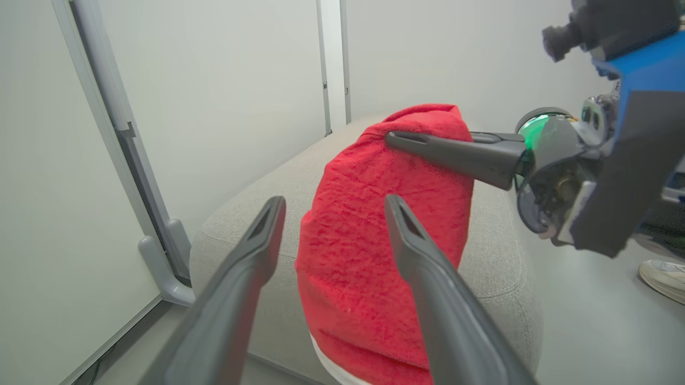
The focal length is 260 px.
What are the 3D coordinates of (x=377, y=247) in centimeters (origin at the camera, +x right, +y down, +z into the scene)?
(2.3, 4.2, 17.5)

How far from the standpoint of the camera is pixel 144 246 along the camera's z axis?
0.610 meters

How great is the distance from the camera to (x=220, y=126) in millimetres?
803

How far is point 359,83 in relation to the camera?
137.7cm

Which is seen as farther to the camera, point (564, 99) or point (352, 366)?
point (564, 99)

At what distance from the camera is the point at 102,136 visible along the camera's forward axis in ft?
1.686

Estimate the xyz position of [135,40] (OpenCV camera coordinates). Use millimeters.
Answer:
(-452, -314, 548)

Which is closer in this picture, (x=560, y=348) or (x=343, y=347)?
(x=343, y=347)

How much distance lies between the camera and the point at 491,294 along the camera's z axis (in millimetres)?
293

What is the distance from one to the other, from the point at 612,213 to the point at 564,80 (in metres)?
1.308

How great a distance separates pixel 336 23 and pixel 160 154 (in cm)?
106.3

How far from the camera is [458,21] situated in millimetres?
1079

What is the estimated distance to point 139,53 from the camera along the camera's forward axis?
560mm

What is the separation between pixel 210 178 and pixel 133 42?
1.254 feet

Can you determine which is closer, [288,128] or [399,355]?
[399,355]

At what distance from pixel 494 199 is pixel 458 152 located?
0.356m

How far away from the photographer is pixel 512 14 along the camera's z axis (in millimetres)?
1003

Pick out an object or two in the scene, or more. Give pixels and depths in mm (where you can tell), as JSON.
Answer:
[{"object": "white shoe", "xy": [663, 275]}, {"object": "clothing", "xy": [369, 251], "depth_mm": 175}]
